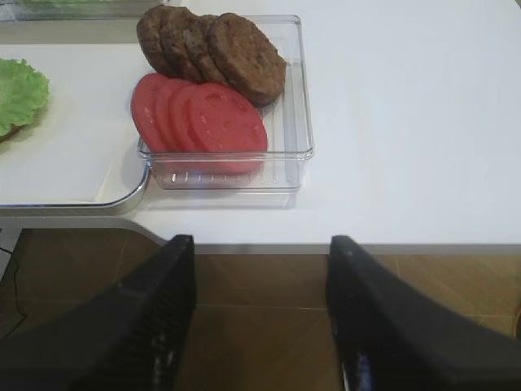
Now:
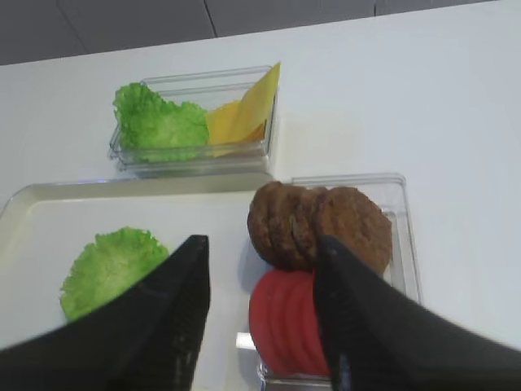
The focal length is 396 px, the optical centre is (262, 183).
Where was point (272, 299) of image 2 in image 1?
[159, 93]
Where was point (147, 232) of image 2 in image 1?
[22, 62]
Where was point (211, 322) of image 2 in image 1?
[92, 144]
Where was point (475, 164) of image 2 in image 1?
[364, 34]
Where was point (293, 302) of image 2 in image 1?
[181, 98]
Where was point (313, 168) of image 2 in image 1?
hidden
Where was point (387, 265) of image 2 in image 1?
[279, 93]
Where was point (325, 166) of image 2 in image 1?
hidden
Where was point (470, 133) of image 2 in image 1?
[362, 13]
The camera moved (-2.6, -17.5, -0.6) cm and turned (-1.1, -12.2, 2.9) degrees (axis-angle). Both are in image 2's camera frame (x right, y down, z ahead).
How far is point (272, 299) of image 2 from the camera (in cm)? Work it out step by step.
In image 1: (159, 93)
Lens distortion: small
Without the rotation = (159, 93) rotated by (1.1, 12.2, -2.9) degrees = (241, 91)
Shift in y = 91 − 299 = -208 px
Pixels from centre = 91 − 183 = -92 px
Depth = (focal length × move down − pixels from centre × move ahead) / shift = (396 × (-17.5) − (-92) × (-0.6)) / (-208) = (-6930 − 55.2) / (-208) = -6985.2 / (-208) = 33.6 cm
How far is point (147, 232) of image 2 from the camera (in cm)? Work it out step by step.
In image 1: (22, 62)
Lens distortion: small
Without the rotation = (22, 62) rotated by (1.1, 12.2, -2.9) degrees = (119, 75)
Shift in y = 75 − 232 = -157 px
Pixels from centre = 75 − 183 = -108 px
Depth = (focal length × move down − pixels from centre × move ahead) / shift = (396 × (-17.5) − (-108) × (-0.6)) / (-157) = (-6930 − 64.8) / (-157) = -6994.8 / (-157) = 44.6 cm
